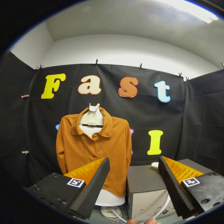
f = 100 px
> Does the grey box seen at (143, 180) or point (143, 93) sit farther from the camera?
point (143, 93)
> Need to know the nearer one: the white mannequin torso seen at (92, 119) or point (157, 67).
the white mannequin torso seen at (92, 119)
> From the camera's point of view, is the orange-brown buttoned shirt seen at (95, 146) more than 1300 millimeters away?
no
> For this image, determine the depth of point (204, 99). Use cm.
82.8 centimeters
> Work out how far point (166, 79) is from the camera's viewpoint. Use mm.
1118 millimeters
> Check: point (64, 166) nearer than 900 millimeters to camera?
yes
